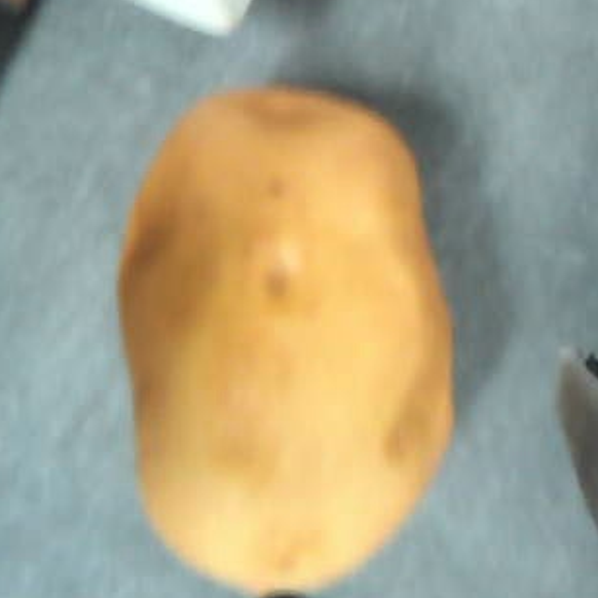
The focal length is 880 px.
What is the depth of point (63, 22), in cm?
21.8
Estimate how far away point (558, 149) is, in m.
0.202
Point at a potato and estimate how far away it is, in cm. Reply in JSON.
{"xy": [287, 332], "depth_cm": 14.5}
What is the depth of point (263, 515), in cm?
14.6
